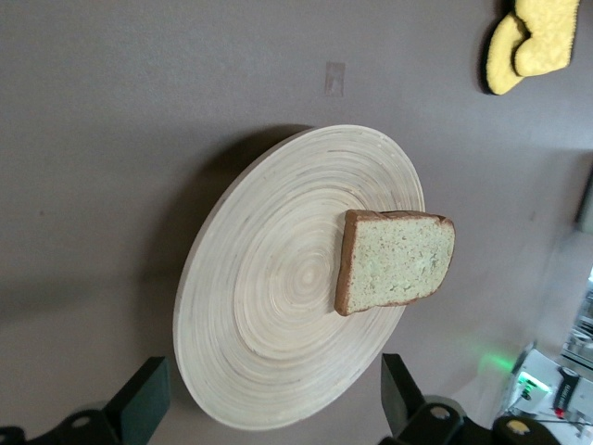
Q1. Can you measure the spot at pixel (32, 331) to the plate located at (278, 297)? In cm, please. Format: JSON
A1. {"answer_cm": 19}

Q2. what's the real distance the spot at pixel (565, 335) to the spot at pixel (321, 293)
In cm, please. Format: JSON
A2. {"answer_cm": 163}

